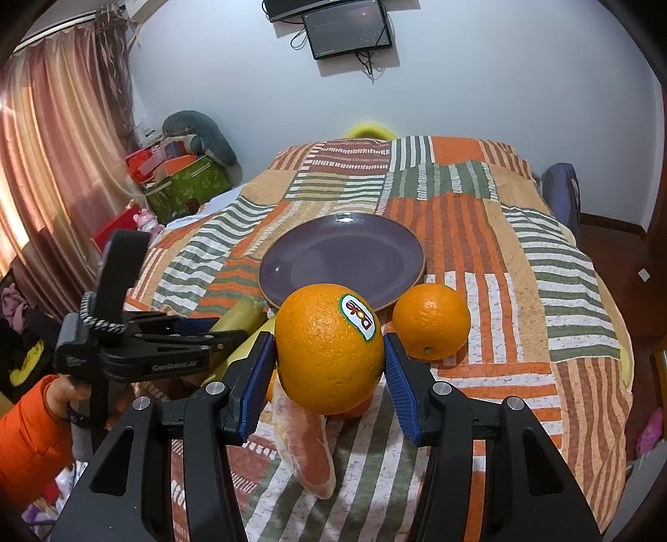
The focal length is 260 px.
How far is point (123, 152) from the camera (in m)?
1.307
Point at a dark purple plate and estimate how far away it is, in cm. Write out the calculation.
Location: (371, 254)
Edges: (262, 258), (424, 263)
Size in the image = √((424 - 262)² + (263 - 258)²) = 162 px
Actual size ≈ 19.3 cm
Depth = focal length · actual size / size in the image = 260 · 19.3 / 162 = 31.0 cm
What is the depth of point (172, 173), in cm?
122.7
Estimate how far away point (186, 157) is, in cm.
130.7
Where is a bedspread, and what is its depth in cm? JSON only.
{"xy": [522, 320], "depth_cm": 19.4}
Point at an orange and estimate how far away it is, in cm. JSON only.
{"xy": [432, 317], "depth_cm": 17.6}
